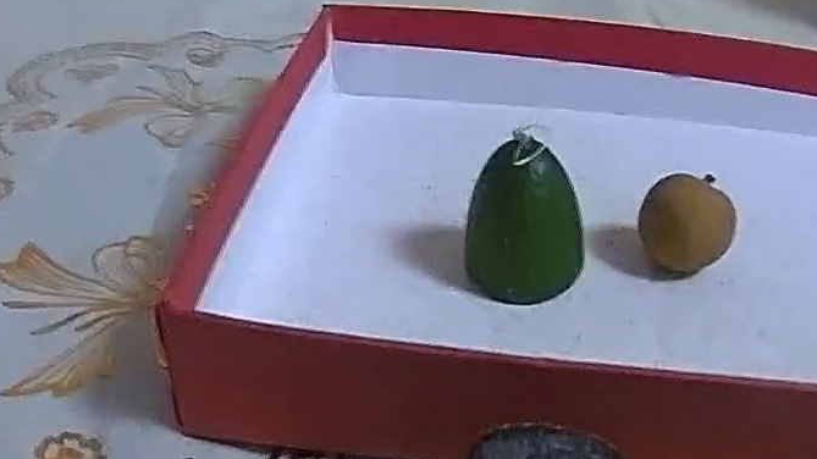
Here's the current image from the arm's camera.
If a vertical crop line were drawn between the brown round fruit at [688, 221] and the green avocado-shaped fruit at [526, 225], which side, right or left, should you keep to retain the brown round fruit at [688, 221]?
right
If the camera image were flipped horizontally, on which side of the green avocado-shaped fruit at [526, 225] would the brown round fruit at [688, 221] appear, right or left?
left
